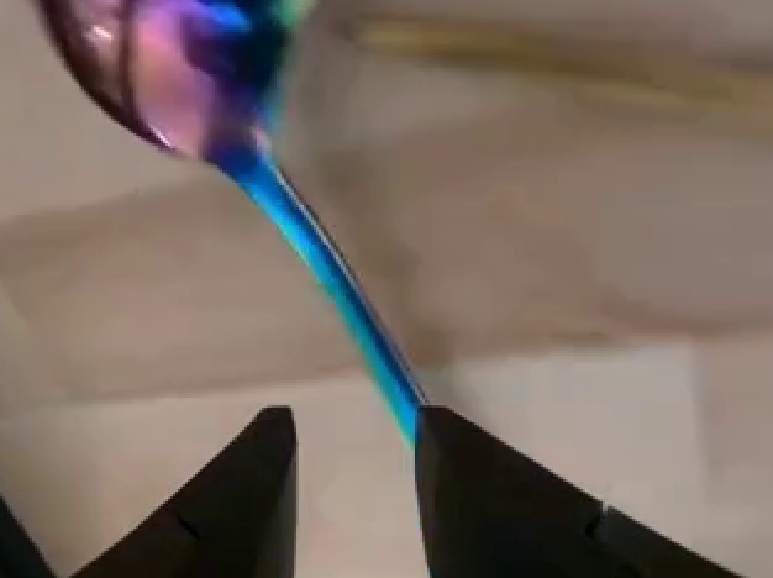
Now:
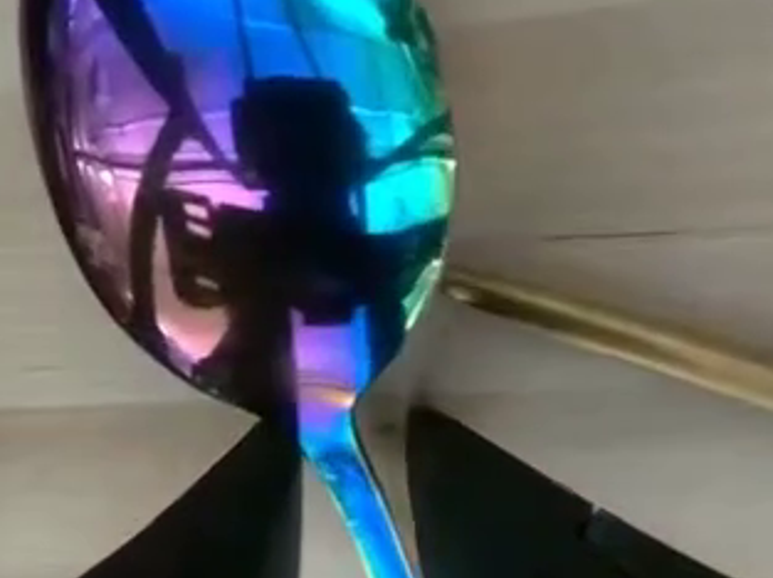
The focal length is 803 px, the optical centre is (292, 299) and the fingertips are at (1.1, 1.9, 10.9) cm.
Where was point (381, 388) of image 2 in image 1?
[316, 144]
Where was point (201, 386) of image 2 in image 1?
[173, 151]
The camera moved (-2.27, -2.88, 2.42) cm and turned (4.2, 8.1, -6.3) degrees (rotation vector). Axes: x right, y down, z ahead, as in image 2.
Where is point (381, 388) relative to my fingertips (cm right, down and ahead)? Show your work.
In image 1: (316, 144)
Lens distortion: small
Corrected for the turn = (316, 144) rotated by (-4.2, -8.1, 6.3) degrees = (216, 201)
Parallax in y = 201 - 388 = -187 px
Pixels from centre = 201 - 299 = -98 px
Depth = (focal length · move down - pixels from centre · move ahead) / parallax = (803 · (-2.88) - (-98) · 2.42) / (-187) = (-2312.64 - (-237.16)) / (-187) = -2075.48 / (-187) = 11.1 cm
Right of the camera = (x - centre x) · depth / focal length = (381 - 292) · 11.1 / 803 = 1.2 cm
Down from the camera = (y - centre y) · depth / focal length = (388 - 299) · 11.1 / 803 = 1.2 cm
From the fingertips = (right, down, depth) - fingertips = (1.2, 1.2, 11.1) - (1.1, 1.9, 10.9) = (0.1, -0.7, 0.2) cm
Between the fingers? yes
